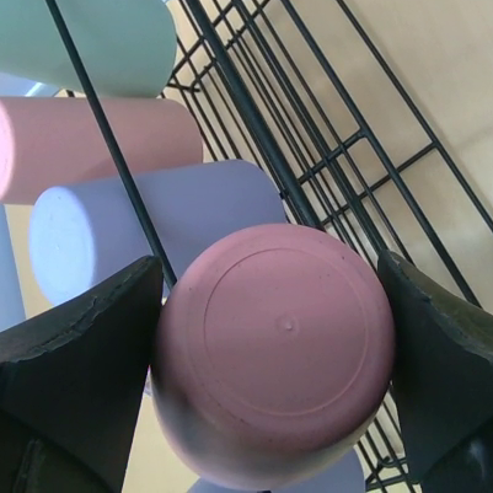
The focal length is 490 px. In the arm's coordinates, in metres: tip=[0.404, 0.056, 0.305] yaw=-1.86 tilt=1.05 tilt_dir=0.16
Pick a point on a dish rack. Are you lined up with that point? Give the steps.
Dish rack: at (273, 105)
Spot straight below the gripper: (270, 264)
Gap right in the image ≈ -0.204 m
Gap up in the image ≈ 0.121 m
Image right, in the arm's axes = (cos(yaw), sin(yaw)) = (cos(-1.86), sin(-1.86)) = (-0.285, -0.958)
Image up, in the arm's axes = (-sin(yaw), cos(yaw)) = (0.958, -0.285)
Move = gap right · image right + gap up · image up = -0.204 · (-0.285, -0.958) + 0.121 · (0.958, -0.285) = (0.174, 0.161) m
New position = tip + move = (0.404, 0.056) + (0.174, 0.161) = (0.578, 0.217) m
Distance to move = √(0.174² + 0.161²) = 0.237 m
Lined up (within 0.02 m)? 0.237 ≥ 0.02, so no
